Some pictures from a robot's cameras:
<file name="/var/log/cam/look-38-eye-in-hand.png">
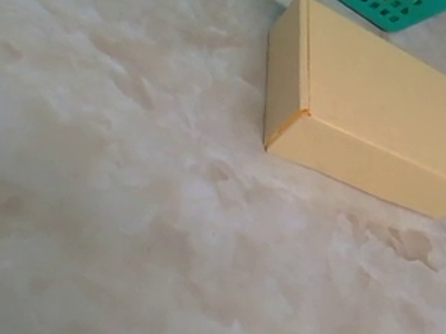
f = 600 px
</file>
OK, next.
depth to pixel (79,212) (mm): 280
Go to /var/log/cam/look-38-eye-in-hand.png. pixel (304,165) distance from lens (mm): 368
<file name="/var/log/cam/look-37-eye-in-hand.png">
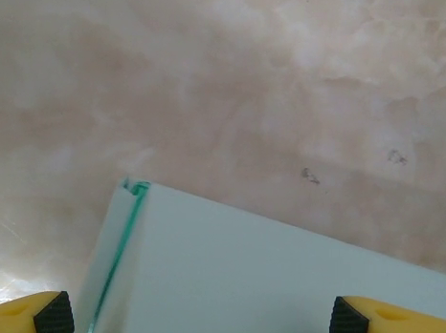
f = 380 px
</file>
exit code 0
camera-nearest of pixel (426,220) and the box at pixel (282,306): box at pixel (282,306)
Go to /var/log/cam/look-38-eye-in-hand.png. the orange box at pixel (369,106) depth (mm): 365
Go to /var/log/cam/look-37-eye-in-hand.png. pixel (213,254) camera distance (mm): 112
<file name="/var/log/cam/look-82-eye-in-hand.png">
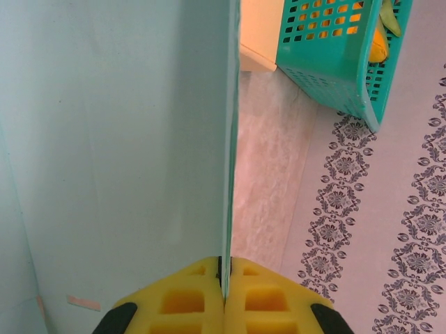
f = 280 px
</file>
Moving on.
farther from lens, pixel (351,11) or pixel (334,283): pixel (334,283)
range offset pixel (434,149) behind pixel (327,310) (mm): 340
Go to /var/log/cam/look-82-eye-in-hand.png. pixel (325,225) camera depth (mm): 476
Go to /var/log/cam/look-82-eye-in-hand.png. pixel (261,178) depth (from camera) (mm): 357
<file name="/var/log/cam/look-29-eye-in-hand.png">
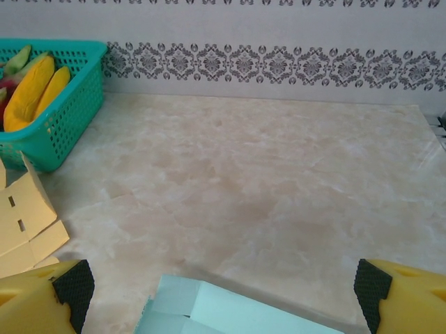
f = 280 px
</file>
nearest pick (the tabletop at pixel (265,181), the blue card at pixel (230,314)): blue card
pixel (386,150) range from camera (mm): 437
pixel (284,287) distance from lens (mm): 300
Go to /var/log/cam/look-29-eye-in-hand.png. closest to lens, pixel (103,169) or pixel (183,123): pixel (103,169)
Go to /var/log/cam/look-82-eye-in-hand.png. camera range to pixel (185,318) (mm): 58
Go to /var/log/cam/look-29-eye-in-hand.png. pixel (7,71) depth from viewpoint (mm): 477
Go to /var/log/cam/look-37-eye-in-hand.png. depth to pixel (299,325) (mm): 108
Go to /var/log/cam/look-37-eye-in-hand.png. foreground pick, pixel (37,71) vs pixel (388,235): pixel (37,71)
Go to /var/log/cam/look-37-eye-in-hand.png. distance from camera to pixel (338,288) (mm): 122
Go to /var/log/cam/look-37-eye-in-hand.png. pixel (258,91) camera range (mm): 164
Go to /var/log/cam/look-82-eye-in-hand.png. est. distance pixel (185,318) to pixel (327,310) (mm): 31
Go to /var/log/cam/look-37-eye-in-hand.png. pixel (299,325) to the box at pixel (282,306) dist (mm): 7
